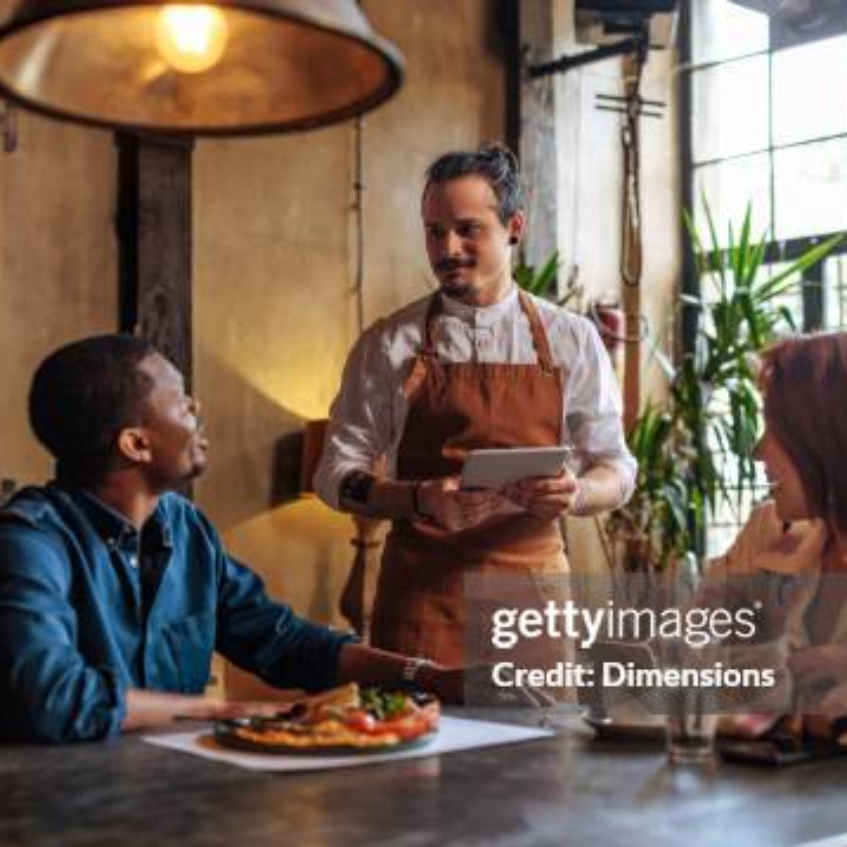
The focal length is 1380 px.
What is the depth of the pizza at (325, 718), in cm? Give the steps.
Opposite edges: (214, 726), (441, 718)
Actual size parallel to the image plane ≈ 29.3 cm
Apparent size = √((441 - 214)² + (726 - 718)²) = 227 px
Distance = focal length · actual size / apparent size = 1380 · 29.3 / 227 = 178.1 cm
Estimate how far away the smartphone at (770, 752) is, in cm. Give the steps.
Opposite edges: (719, 754), (837, 751)
Actual size parallel to the image plane ≈ 14.2 cm
Apparent size = √((837 - 719)² + (754 - 751)²) = 118 px
Distance = focal length · actual size / apparent size = 1380 · 14.2 / 118 = 166.1 cm
